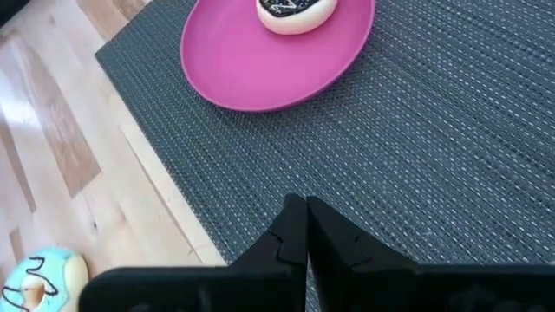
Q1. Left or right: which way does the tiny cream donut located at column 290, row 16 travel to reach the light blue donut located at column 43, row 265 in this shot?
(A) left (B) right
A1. A

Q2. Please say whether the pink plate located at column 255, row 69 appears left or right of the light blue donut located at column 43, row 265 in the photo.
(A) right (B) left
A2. A

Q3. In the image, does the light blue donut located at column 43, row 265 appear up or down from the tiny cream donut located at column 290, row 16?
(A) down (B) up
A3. A

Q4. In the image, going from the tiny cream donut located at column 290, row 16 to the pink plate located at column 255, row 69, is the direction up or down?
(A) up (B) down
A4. B

